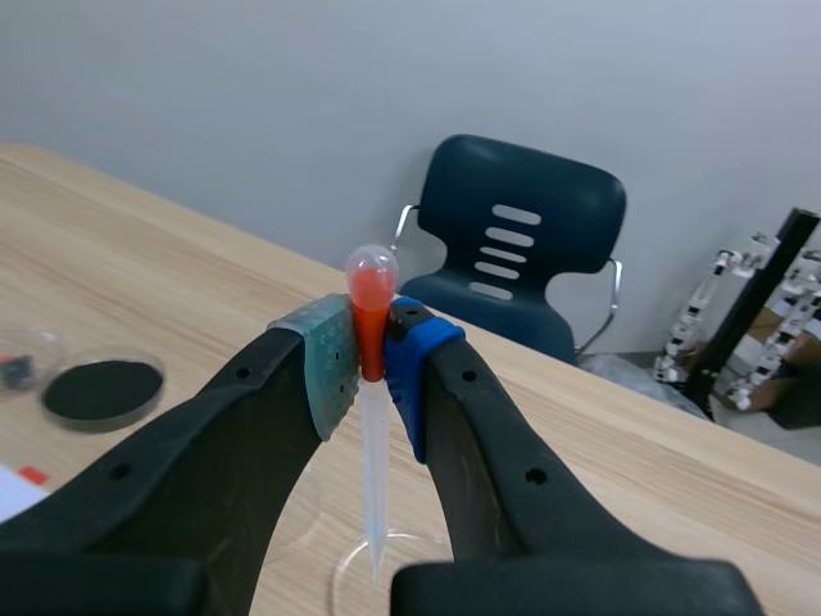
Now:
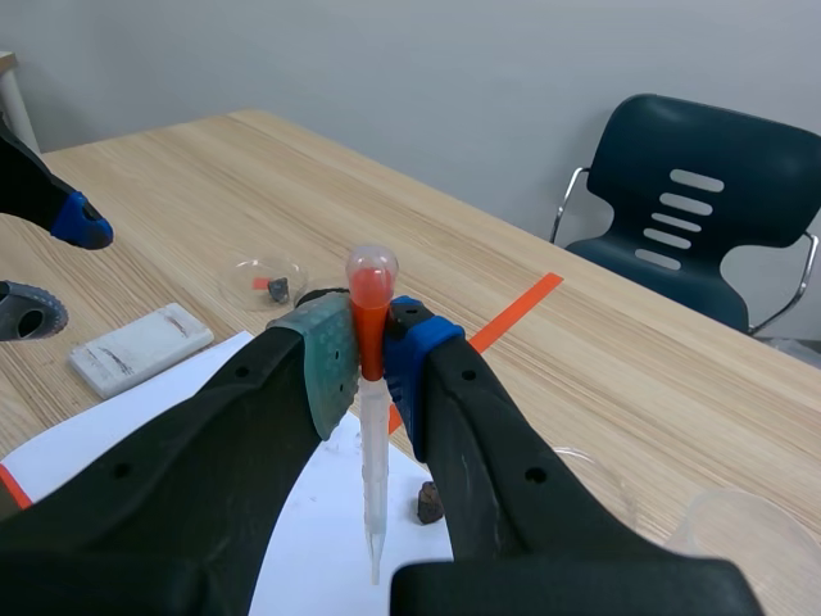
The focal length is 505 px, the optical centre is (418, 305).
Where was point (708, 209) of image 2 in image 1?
[530, 241]
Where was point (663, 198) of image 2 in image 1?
[489, 232]
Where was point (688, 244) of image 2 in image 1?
[516, 274]
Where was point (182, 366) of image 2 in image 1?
out of view
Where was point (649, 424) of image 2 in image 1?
hidden
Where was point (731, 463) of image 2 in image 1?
hidden
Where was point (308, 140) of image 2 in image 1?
[89, 179]
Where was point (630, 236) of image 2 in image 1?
[463, 270]
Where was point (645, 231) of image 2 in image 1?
[477, 265]
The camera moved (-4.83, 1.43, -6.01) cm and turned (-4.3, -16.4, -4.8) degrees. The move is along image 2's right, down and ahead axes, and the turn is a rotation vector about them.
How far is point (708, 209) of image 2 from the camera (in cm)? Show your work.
Same point in image 1: (530, 241)
Lens distortion: small
Without the rotation = (530, 241) rotated by (4.3, 16.4, 4.8) degrees = (707, 209)
Parallax in x = 707 − 708 = -1 px, too small to triangulate
Estimated depth ≈ 109.2 cm
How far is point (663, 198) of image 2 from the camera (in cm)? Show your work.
Same point in image 1: (489, 232)
Lens distortion: small
Without the rotation = (489, 232) rotated by (4.3, 16.4, 4.8) degrees = (658, 198)
Parallax in x = 658 − 663 = -5 px, too small to triangulate
Estimated depth ≈ 111.7 cm
